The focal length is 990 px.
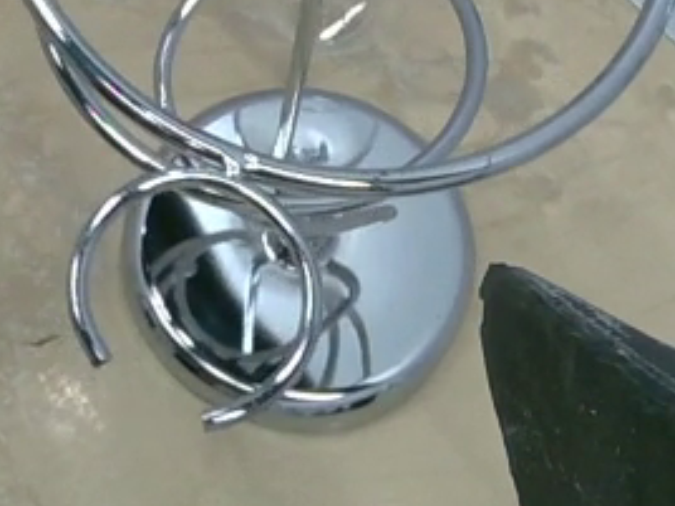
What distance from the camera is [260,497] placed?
39.3cm

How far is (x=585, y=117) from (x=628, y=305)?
0.822 feet

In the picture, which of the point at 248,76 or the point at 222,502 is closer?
the point at 222,502

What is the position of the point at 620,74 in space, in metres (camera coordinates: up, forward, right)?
(0.036, 0.207, 0.057)

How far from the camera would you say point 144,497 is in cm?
38.7

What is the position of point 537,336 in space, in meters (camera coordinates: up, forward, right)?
(-0.010, 0.128, 0.024)

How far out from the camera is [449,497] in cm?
40.4

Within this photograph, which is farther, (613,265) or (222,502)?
(613,265)

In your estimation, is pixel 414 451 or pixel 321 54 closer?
pixel 414 451

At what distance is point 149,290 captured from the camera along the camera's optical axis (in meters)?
0.398

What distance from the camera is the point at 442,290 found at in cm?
41.5

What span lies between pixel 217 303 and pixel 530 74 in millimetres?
188

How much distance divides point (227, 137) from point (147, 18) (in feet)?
0.282

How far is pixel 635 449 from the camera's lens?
0.100 metres

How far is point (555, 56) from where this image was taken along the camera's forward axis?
47.9 centimetres

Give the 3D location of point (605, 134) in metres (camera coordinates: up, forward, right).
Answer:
(0.055, 0.468, 0.121)

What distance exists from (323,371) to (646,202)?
0.168 metres

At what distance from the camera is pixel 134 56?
450 millimetres

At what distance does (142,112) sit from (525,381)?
8.7 centimetres

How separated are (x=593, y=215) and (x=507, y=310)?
32.6 centimetres

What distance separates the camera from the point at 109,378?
0.400m
